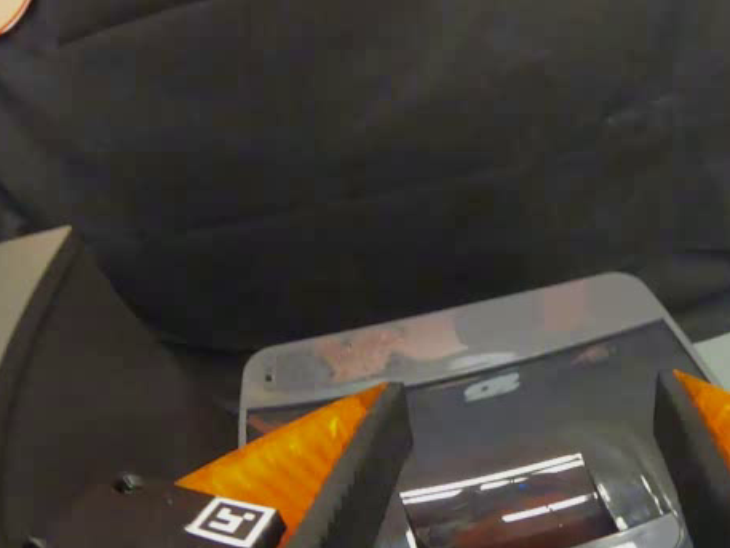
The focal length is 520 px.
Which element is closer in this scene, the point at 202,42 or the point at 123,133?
the point at 202,42

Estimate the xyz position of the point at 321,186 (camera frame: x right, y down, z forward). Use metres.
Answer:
(-0.065, -0.141, 0.749)

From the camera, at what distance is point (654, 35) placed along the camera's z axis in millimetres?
600

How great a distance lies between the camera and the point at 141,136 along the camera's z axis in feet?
2.22

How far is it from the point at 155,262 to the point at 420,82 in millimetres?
547

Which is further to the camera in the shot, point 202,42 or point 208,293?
point 208,293

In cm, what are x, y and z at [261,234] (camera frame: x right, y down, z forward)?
(-16.4, -6.5, 80.7)

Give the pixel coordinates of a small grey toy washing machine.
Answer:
(519, 484)

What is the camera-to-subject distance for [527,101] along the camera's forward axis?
0.67m

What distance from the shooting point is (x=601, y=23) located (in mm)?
586

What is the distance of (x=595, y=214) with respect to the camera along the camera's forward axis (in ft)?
2.73

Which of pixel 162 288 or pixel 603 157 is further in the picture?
pixel 162 288

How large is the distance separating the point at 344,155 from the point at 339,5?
23.6 cm

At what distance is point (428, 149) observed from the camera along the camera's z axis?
28.12 inches

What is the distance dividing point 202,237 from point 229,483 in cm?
74.6

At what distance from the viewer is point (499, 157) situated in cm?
73.4

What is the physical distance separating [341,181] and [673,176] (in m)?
0.58

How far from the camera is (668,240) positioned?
0.90 metres
